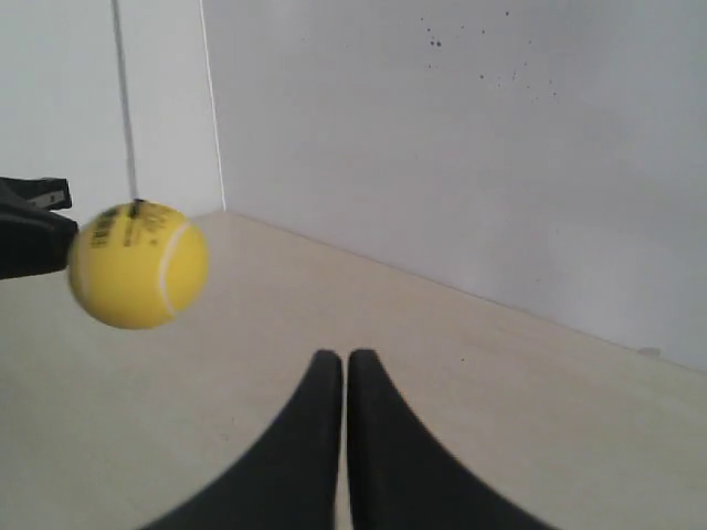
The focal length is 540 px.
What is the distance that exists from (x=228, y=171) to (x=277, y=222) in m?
0.151

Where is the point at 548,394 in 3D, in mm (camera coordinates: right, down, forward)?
(181, 140, 505)

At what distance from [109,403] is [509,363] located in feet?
1.283

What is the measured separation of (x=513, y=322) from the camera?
63.9 centimetres

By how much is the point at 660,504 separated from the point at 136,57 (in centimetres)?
87.5

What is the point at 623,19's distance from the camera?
49.7 centimetres

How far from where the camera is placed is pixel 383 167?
2.459ft

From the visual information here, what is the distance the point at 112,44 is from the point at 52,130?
158mm

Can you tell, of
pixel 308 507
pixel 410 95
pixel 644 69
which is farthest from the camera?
pixel 410 95

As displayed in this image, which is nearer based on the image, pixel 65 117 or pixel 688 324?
pixel 688 324

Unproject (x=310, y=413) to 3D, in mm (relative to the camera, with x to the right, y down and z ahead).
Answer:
(-7, 27, 88)

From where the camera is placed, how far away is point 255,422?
480 mm

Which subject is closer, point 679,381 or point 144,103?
point 679,381

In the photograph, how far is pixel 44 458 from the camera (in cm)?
44.6

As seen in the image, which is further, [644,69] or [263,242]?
[263,242]

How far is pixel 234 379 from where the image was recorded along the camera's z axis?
1.785 ft

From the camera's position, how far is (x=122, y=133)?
0.880 meters

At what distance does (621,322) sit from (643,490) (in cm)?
22.1

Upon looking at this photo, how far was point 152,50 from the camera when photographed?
0.881 meters

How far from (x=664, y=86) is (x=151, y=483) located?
0.542 m

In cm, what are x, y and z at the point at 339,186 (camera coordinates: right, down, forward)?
(-1.9, -8.7, 82.2)

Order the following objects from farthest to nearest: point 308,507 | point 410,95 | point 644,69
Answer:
point 410,95, point 644,69, point 308,507

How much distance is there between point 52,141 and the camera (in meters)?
0.813
